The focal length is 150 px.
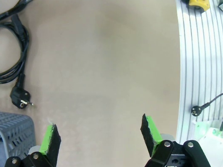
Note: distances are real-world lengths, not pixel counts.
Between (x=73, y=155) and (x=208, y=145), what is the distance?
440 mm

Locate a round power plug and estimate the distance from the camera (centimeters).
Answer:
(21,100), 24.7 centimeters

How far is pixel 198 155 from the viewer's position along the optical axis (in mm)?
75

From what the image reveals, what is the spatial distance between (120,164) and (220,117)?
17.65 inches

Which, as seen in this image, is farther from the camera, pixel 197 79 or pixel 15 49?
pixel 197 79

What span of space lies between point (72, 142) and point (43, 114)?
0.269 feet

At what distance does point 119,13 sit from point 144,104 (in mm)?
194

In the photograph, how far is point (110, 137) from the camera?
0.967 feet

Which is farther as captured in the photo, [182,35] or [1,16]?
[182,35]

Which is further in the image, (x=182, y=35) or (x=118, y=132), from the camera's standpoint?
(x=182, y=35)

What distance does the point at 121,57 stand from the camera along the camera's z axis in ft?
0.972

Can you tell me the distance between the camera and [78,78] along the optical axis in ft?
0.946

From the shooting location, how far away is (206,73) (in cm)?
47.2

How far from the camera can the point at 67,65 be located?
0.286m

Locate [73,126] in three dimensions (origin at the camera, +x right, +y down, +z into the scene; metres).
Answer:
(-0.075, 0.085, 0.287)

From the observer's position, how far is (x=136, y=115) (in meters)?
0.300

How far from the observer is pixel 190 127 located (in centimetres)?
46.6

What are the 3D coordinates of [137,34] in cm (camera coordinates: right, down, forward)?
(5.4, -10.0, 30.0)
